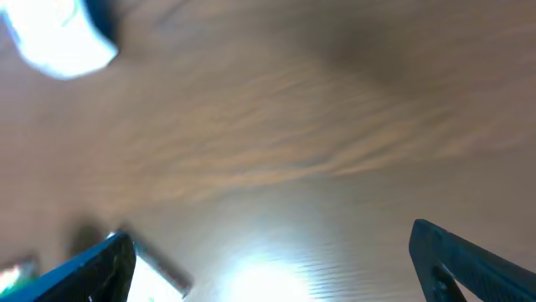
How far the fingers are from the scanner at pixel <59, 38>?

Around 0.385 m, I'd say.

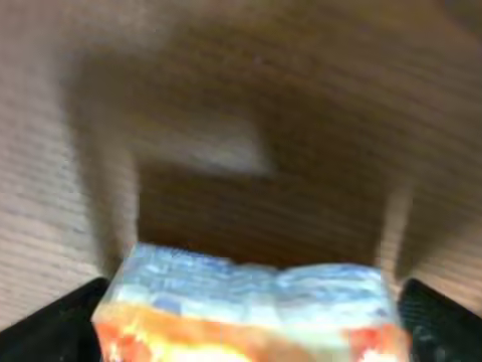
How far the fingers are from the packet?

Around 0.020 m, I'd say.

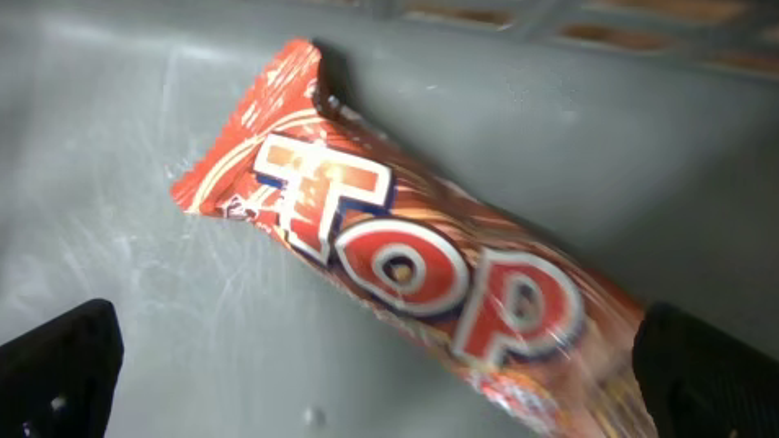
How far the fingers are from the red snack bar at pixel <405, 259>?

Around 0.032 m, I'd say.

